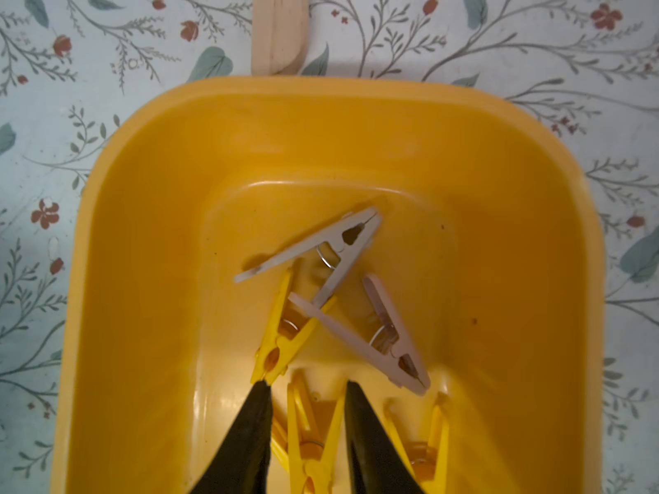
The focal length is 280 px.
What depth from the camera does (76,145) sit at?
14.9cm

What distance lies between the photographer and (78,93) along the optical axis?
149mm

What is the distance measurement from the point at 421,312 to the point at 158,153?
0.453ft

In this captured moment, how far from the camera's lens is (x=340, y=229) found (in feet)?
0.452

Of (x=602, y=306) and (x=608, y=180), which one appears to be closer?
(x=602, y=306)

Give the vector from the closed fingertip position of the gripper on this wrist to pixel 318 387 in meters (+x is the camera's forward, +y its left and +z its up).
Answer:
(0.052, -0.001, -0.021)

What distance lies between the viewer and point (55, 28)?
5.89 inches

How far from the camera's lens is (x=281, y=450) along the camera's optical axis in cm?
14.1

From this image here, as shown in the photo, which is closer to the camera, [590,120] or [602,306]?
[602,306]

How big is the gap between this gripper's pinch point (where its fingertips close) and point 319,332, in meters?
0.053

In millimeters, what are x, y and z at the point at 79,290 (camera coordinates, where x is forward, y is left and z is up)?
(82, 81, -13)

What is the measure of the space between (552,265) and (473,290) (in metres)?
0.041

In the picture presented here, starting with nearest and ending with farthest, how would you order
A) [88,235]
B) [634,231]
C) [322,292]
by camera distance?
[88,235] < [322,292] < [634,231]

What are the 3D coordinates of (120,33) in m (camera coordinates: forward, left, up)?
(0.151, 0.124, 0.118)

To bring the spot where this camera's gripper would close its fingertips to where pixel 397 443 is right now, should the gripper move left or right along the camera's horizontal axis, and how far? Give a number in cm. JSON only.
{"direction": "right", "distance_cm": 4.1}

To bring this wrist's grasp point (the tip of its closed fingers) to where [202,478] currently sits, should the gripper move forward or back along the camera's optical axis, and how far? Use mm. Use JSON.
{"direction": "back", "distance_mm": 39}

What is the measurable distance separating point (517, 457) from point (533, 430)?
1.4 centimetres

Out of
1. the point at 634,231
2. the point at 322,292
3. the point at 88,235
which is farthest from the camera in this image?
the point at 634,231

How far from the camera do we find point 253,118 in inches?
3.94

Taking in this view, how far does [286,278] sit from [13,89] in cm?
19.7

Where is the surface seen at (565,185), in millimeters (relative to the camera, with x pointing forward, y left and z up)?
(90, -71, 17)

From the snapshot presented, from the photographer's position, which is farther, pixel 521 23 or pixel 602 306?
pixel 521 23

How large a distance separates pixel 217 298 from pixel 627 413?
0.218 meters

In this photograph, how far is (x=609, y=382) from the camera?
15.5cm

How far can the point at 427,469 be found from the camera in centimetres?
14.3

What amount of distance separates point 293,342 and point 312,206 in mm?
66

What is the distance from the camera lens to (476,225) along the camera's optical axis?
5.35 inches
